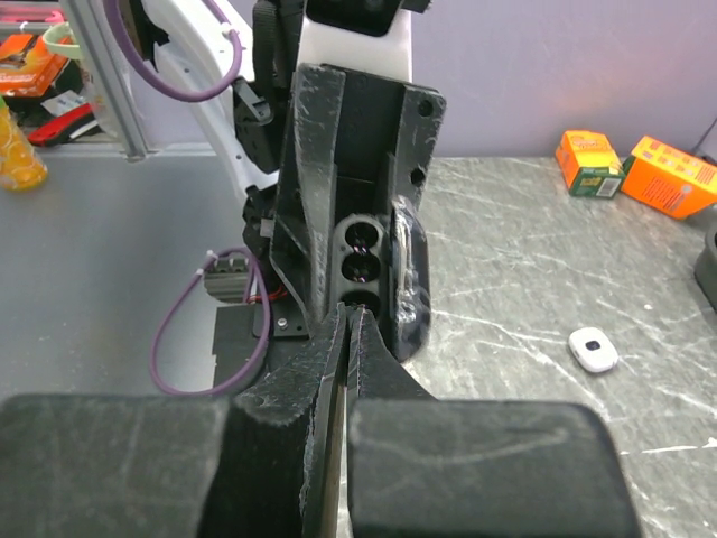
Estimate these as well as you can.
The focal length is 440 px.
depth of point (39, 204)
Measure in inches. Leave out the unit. 25.2
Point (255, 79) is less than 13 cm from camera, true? No
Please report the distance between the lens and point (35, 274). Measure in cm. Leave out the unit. 56.0
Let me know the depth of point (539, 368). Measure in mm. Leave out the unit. 517
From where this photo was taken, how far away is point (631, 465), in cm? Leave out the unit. 45.0
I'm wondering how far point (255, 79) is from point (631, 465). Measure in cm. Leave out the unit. 50.8
